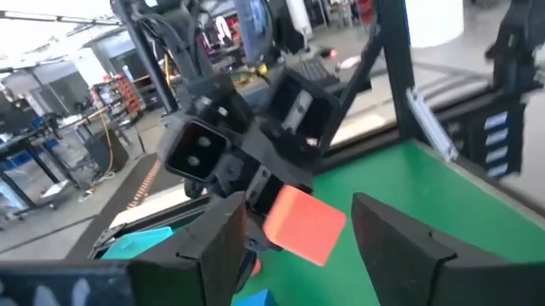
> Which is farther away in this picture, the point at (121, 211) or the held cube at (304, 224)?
point at (121, 211)
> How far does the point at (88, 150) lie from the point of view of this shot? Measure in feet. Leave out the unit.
11.8
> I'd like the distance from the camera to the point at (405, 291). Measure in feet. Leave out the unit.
0.2
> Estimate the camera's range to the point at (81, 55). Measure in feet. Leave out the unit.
14.3
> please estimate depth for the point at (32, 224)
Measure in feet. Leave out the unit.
10.5
